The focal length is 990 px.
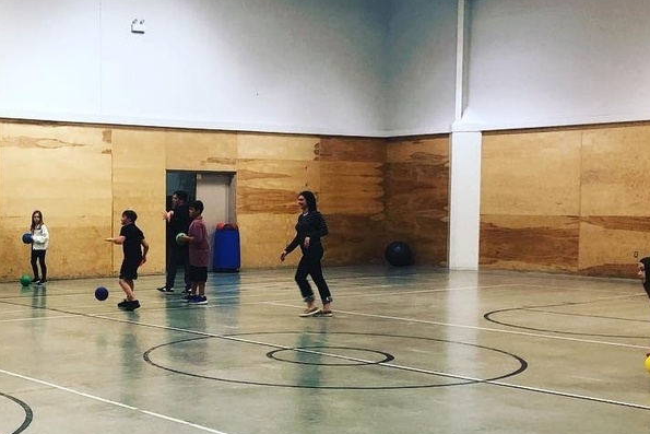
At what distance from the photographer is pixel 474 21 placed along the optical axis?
93.4 ft

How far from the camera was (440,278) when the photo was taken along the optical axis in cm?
2502

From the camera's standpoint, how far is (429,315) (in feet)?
52.6

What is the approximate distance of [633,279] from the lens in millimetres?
25104

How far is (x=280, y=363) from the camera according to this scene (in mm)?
10766

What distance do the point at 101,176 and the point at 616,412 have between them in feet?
56.8

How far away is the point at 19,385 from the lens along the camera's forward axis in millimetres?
9200

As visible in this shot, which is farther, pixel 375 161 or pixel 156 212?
pixel 375 161

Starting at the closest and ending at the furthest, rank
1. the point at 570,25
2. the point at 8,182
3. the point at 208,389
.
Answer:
the point at 208,389 → the point at 8,182 → the point at 570,25

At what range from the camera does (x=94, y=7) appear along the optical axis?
2327 centimetres

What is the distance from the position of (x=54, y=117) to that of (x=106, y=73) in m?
1.81

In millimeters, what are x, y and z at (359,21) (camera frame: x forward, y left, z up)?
(29806, -957, 5674)

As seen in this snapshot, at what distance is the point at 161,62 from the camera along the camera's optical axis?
2483 cm

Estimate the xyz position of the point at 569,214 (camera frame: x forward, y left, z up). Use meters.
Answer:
(26.49, -6.19, 0.02)

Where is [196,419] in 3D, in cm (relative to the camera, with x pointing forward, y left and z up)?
(786, 104, -163)

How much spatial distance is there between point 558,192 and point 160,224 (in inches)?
407

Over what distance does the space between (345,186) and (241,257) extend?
4385 millimetres

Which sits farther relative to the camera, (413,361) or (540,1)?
(540,1)

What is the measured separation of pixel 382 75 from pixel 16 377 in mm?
22325

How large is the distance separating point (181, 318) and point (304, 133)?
13960mm

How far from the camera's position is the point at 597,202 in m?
26.0

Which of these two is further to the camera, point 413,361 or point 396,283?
point 396,283

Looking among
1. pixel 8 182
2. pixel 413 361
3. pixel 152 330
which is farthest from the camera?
pixel 8 182
